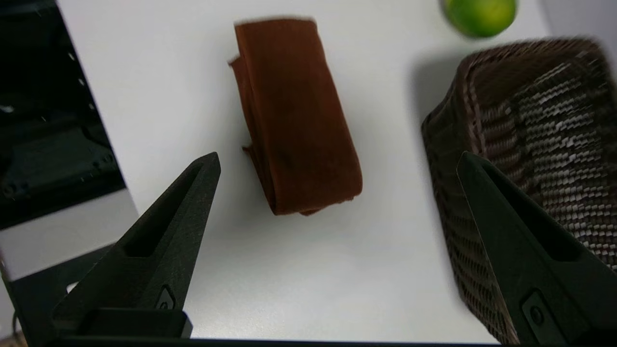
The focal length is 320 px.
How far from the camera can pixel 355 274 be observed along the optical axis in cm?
33.0

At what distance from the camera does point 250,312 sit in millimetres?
290

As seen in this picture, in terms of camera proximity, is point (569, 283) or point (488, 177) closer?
point (569, 283)

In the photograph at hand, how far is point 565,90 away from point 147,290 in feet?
1.501

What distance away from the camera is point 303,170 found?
0.279 metres

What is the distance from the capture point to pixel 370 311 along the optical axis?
33.2 cm

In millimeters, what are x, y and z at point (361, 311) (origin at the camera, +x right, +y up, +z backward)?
(53, -140, -328)

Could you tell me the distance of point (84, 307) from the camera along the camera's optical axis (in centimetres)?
6.4

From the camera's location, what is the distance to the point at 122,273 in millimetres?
72

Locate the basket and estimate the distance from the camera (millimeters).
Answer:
(530, 126), 395 millimeters

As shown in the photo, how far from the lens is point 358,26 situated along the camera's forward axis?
36.4 centimetres

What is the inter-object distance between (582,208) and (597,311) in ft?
1.298

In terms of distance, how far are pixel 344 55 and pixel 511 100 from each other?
0.753 ft

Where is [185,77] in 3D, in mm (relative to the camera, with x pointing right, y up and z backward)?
(-117, 94, -293)

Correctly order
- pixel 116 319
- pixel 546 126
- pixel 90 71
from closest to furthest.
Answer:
pixel 116 319, pixel 90 71, pixel 546 126

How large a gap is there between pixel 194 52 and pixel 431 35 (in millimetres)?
292

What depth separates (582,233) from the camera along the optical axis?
0.369 metres

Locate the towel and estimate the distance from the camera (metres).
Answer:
[296, 115], 0.285 metres

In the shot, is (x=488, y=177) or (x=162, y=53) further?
(x=162, y=53)
